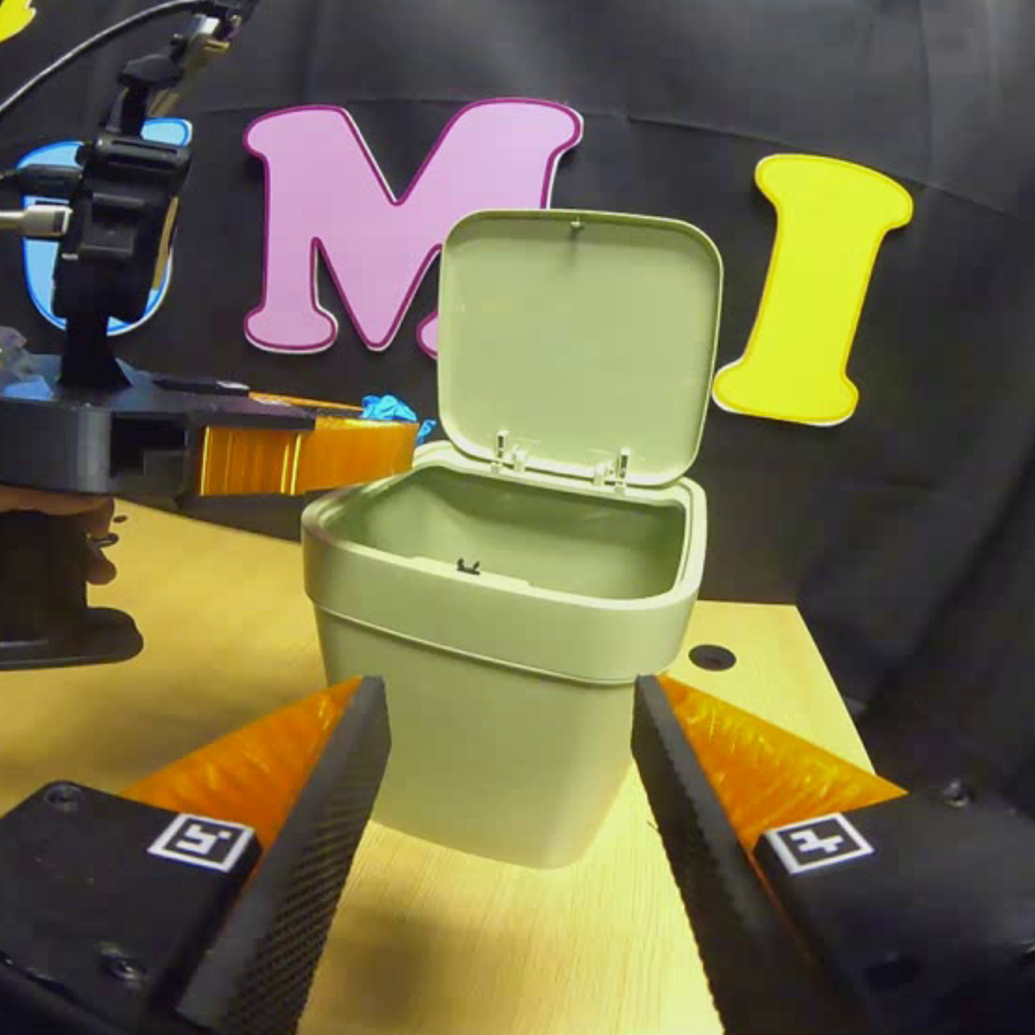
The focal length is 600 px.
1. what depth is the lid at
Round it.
approx. 40 centimetres
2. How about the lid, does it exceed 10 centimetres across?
yes
